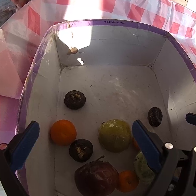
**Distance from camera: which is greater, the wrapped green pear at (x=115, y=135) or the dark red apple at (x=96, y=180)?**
The farther one is the wrapped green pear.

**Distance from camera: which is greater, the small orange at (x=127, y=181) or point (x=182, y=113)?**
The farther one is point (x=182, y=113).

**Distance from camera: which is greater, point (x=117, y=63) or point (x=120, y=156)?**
The farther one is point (x=117, y=63).

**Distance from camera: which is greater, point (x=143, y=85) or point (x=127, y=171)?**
The farther one is point (x=143, y=85).

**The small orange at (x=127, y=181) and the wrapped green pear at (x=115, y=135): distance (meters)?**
About 0.08 metres.

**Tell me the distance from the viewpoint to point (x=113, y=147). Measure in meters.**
That's 0.19 metres.

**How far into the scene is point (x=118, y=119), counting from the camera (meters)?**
It's 0.21 metres away.

